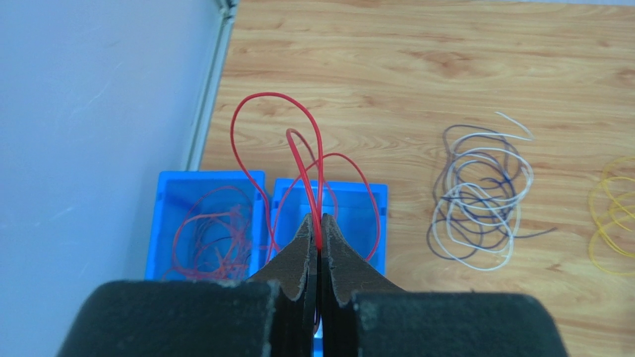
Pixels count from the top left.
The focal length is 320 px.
Between the surface at (93,74) and the surface at (354,240), what's closest to the camera?
The surface at (93,74).
Please compute the straight-line distance between the surface at (136,20) and the surface at (170,150). Round it. Write numbers in words.
Twenty-two centimetres.
What's the spatial distance between the surface at (354,240) and the surface at (374,92)? Round it. Write numbers in words.
Twenty-seven centimetres.
